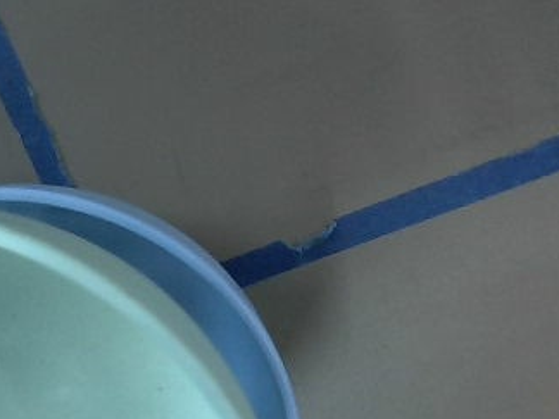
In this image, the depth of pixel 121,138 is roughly 23.1 centimetres.
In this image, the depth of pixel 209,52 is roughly 22.5 centimetres.
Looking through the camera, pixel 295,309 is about 24.4 centimetres away.
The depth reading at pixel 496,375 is 24.9 centimetres.
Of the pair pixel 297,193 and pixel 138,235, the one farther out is pixel 297,193.
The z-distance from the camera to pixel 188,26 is 22.3 centimetres.
